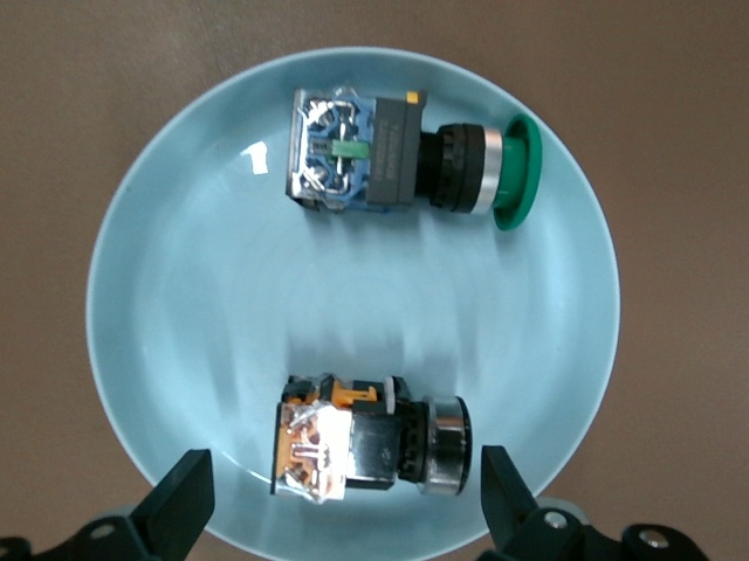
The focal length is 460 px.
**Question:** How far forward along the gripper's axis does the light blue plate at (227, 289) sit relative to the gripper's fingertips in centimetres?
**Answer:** 0.8 centimetres

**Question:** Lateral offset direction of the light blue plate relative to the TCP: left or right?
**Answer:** left

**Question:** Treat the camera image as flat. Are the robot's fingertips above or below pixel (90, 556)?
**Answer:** above

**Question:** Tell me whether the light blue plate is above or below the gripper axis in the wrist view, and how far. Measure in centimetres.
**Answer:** 6.0 centimetres up

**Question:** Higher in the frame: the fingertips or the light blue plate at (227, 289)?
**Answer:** the light blue plate at (227, 289)

